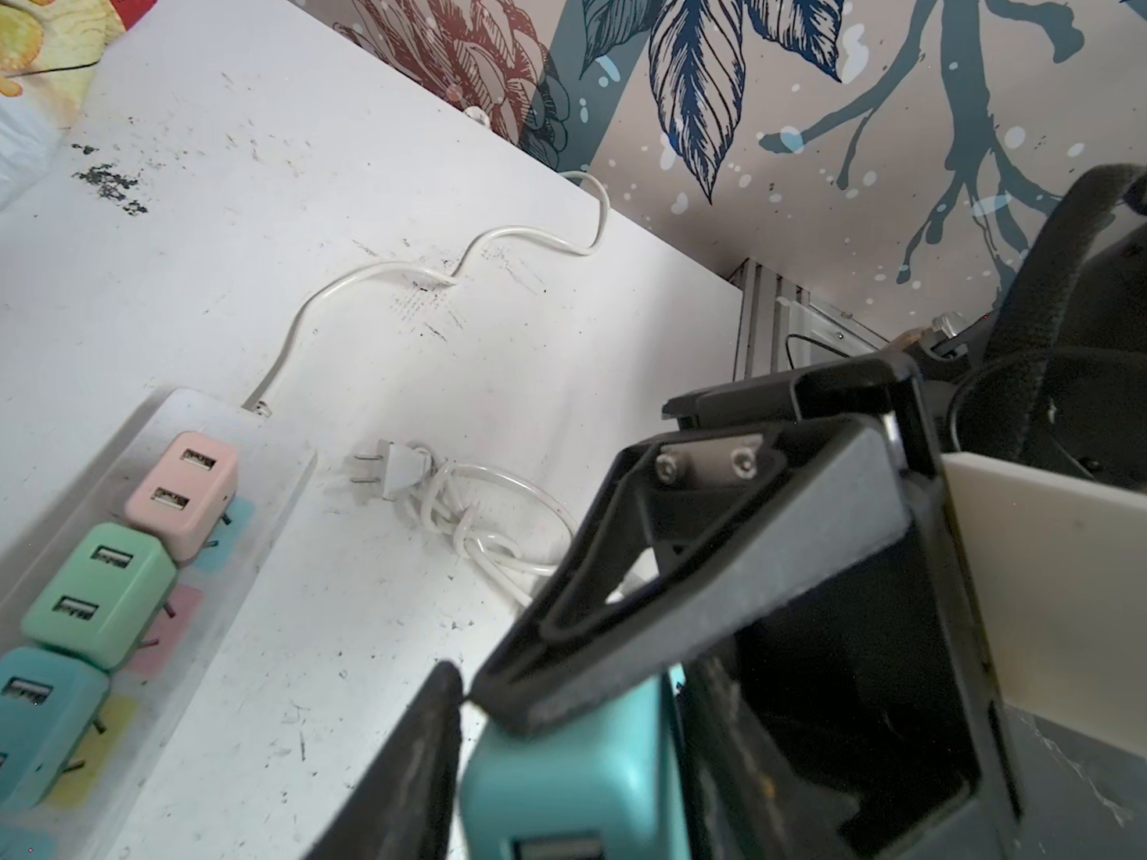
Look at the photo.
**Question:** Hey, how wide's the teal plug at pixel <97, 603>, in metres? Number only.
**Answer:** 0.037

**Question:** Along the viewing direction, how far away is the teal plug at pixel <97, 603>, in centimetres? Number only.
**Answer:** 19.2

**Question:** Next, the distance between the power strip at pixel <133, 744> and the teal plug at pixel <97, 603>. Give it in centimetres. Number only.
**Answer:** 6.2

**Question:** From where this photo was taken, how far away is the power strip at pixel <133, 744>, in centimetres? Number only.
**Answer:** 20.9

